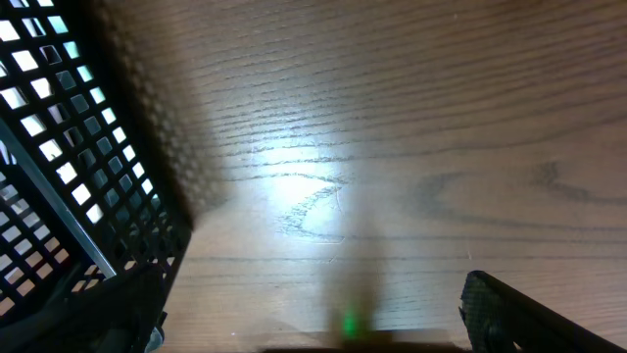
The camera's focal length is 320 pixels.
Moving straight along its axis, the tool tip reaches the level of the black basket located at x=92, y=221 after 57 mm.
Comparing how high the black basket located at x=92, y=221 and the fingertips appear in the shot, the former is higher.
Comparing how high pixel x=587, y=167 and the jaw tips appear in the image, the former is higher.
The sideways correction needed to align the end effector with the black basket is 106 mm to the left.
